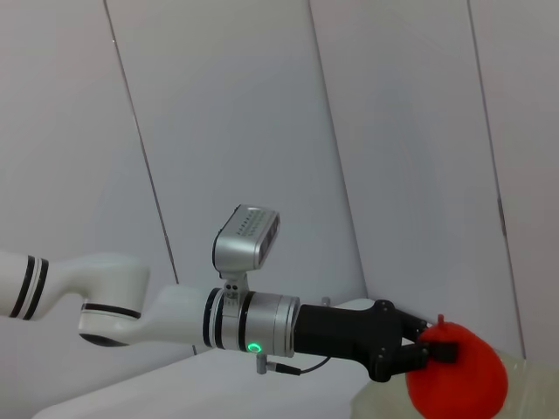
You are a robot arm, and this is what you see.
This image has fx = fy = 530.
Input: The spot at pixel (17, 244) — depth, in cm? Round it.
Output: It's about 81 cm away.
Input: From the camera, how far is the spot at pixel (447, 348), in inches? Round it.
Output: It's roughly 18 in from the lens.
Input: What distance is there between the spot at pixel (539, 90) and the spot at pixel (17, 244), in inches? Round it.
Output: Roughly 29 in in a straight line.
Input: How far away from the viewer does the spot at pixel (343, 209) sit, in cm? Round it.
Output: Around 100 cm.
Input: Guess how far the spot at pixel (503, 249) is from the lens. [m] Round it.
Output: Around 0.64 m.
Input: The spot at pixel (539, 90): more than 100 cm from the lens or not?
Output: No
